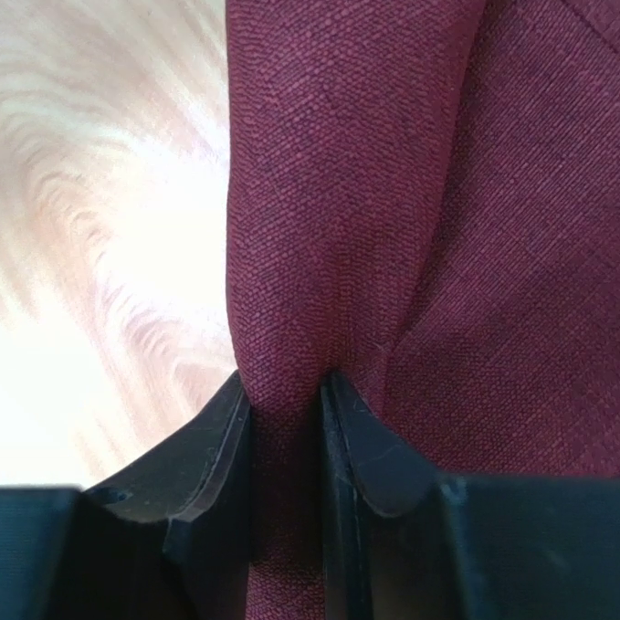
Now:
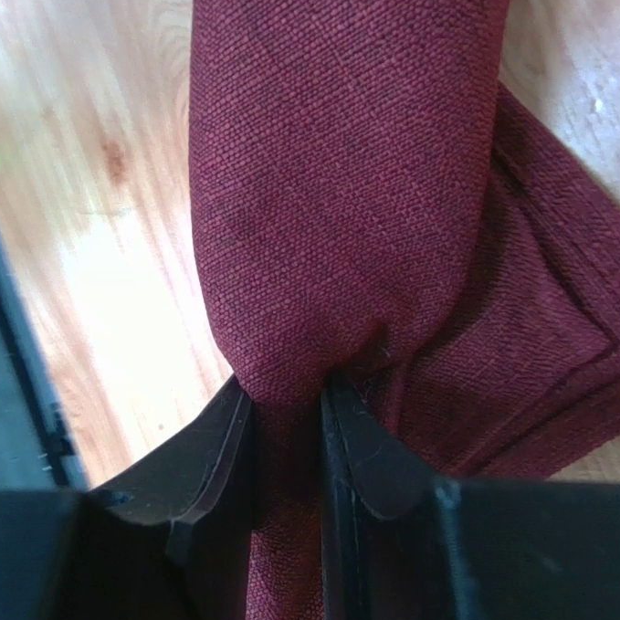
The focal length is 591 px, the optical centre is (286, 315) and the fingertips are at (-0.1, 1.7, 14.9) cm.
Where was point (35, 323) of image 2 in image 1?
out of view
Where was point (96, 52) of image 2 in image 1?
out of view
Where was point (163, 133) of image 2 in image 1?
[14, 217]
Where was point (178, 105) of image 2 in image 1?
[30, 188]
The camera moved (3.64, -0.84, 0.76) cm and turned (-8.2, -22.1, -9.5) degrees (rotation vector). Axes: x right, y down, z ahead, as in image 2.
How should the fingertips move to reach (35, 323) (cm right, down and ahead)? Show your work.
In image 1: out of view, so can't triangulate
Depth by eye ≈ 28.9 cm
Right of the camera = (x - centre x) · depth / focal length = (35 - 286) · 28.9 / 591 = -12.3 cm
Down from the camera = (y - centre y) · depth / focal length = (323 - 315) · 28.9 / 591 = 0.4 cm
Offset = (right, down, depth) - fingertips = (-12.3, 0.4, 28.9) - (-0.1, 1.7, 14.9) = (-12.2, -1.3, 14.0) cm
Between the fingers? no
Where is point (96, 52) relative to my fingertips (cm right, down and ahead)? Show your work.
In image 1: out of view, so can't triangulate
Depth by eye ≈ 20.7 cm
Right of the camera = (x - centre x) · depth / focal length = (96 - 286) · 20.7 / 591 = -6.7 cm
Down from the camera = (y - centre y) · depth / focal length = (52 - 315) · 20.7 / 591 = -9.2 cm
Offset = (right, down, depth) - fingertips = (-6.7, -9.2, 20.7) - (-0.1, 1.7, 14.9) = (-6.6, -10.9, 5.8) cm
Between the fingers? no
